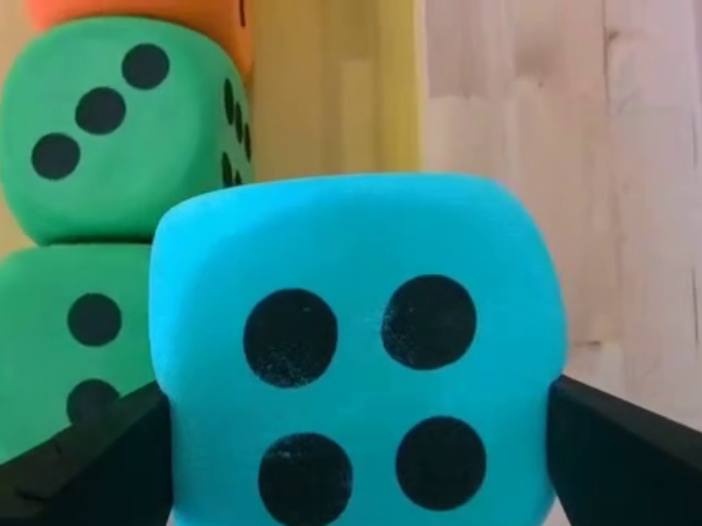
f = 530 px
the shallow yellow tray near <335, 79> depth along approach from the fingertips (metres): 0.190
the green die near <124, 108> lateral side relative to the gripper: left
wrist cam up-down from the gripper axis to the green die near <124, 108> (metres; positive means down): -0.055
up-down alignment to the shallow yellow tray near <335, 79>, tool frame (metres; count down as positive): -0.068
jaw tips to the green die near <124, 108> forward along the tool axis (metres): 0.092
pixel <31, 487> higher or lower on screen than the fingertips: lower
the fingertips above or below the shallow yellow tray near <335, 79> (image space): below
